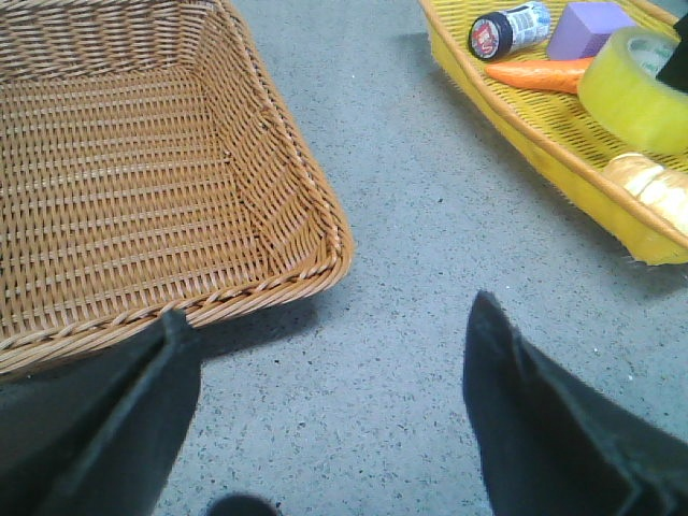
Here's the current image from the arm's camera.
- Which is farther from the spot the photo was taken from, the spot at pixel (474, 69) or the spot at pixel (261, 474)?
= spot at pixel (474, 69)
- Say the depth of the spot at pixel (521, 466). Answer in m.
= 0.088
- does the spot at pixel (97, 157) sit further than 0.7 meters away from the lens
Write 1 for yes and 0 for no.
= 0
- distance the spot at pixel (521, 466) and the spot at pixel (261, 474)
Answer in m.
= 0.210
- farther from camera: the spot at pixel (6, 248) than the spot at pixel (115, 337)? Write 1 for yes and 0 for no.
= 1
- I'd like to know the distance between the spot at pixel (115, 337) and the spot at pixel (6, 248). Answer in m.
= 0.139
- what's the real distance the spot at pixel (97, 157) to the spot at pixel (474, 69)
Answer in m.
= 0.309
